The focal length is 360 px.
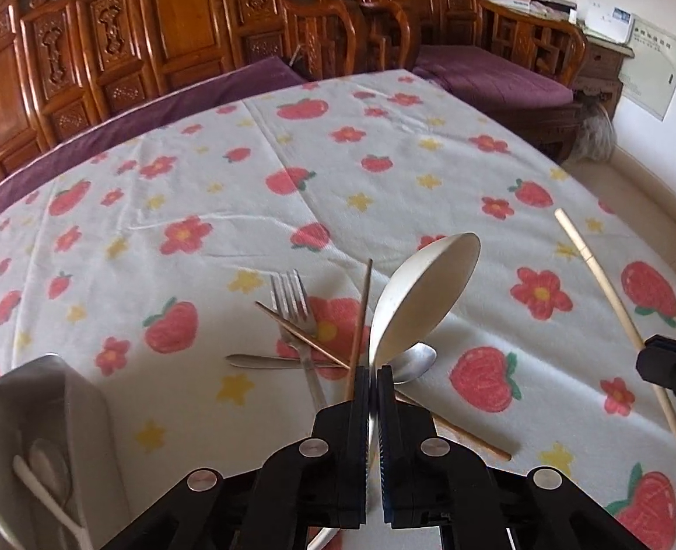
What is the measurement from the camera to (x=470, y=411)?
209 mm

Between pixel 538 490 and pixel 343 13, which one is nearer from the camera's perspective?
pixel 538 490

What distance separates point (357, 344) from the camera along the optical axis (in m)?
0.246

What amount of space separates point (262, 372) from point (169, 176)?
30.6 cm

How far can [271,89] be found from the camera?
84.2 cm

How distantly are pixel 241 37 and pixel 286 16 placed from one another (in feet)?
0.523

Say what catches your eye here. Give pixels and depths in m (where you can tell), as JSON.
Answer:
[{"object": "white spoon", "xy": [49, 500]}, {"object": "metal fork", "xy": [296, 317], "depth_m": 0.266}, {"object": "grey utensil holder", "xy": [45, 416]}, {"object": "metal spoon", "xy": [409, 361]}, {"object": "white ladle", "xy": [424, 296], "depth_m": 0.128}]

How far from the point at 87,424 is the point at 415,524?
219mm

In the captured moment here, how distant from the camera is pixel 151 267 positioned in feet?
1.017

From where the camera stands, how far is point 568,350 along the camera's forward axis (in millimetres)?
229

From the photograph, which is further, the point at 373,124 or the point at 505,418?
the point at 373,124

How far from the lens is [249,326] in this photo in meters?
0.263

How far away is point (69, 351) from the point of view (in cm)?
25.2

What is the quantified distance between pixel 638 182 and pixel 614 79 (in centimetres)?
51.1

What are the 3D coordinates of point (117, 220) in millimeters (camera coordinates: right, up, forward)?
(-262, 65, 363)

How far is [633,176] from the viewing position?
1236 millimetres

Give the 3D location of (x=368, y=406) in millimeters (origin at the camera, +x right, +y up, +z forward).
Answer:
(9, -38, 99)

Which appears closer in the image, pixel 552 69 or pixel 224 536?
pixel 224 536
